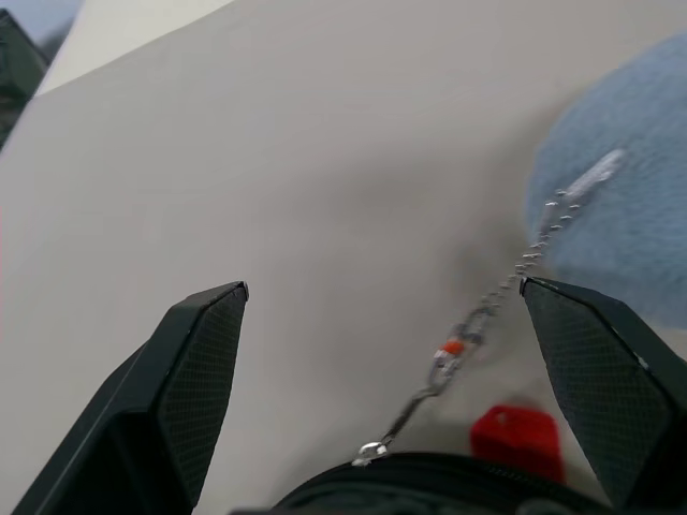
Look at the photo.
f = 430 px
**Do you think pixel 620,430 or pixel 641,147 is closer to the camera?**
pixel 620,430

**Depth estimate for pixel 123,381, please. A rough figure will do.**
6 cm

**please estimate depth for pixel 91,431
A rough figure will do.**
6 cm

**In three-dimensional space, how far apart are pixel 644,233 and pixel 478,450? A rough figure will do.**
7 cm

**How much further from the lens than pixel 644,233 is pixel 478,450? A rough figure will do.**
3 cm

**Pixel 607,341 — depth? A rough figure will do.**
7 cm

**Now find how far pixel 641,147 is from pixel 123,381. A rough figure will do.**
12 cm

